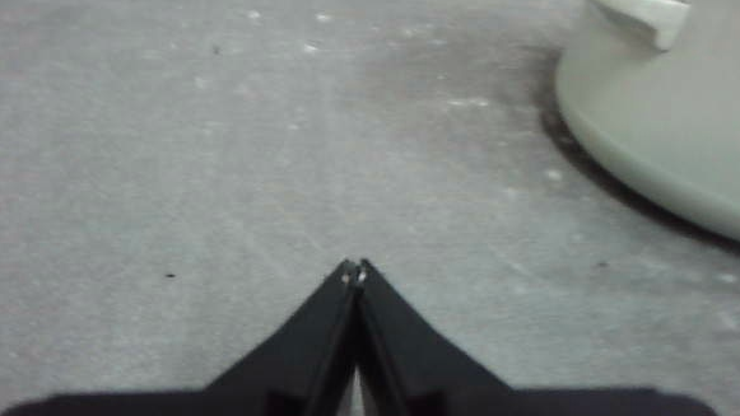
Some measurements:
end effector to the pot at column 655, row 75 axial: 18.1 cm
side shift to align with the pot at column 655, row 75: 15.5 cm to the right
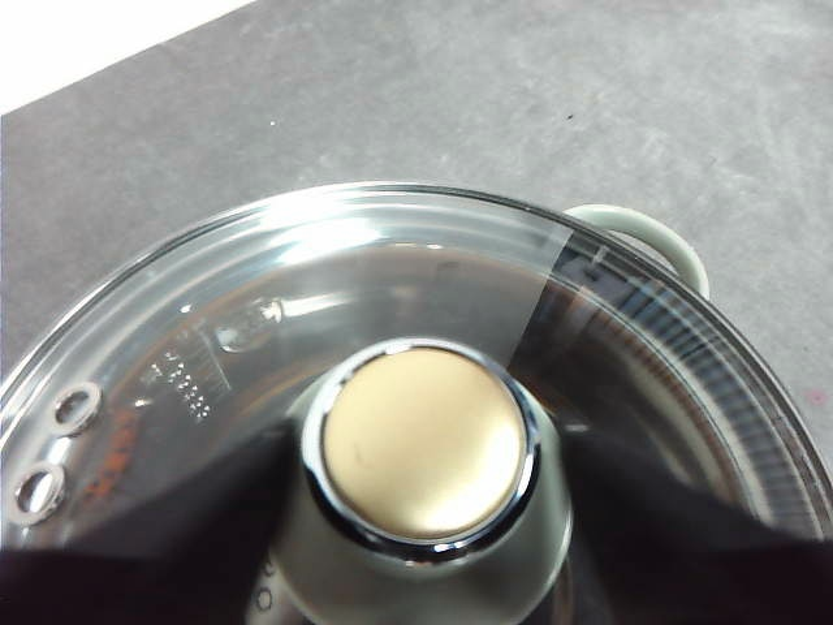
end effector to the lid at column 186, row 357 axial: 6.5 cm
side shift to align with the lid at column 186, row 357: 8.0 cm to the left
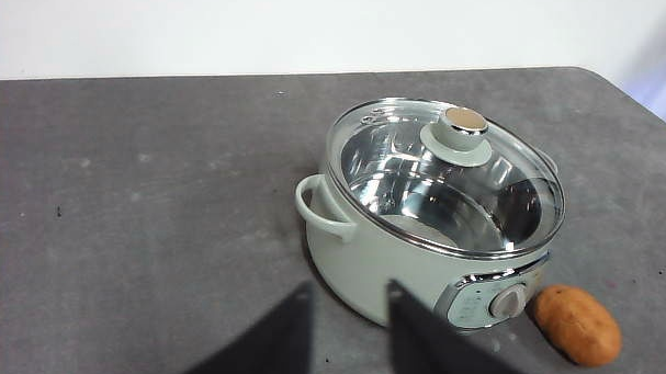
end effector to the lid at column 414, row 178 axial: 42.9 cm
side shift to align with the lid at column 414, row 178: 7.3 cm to the right
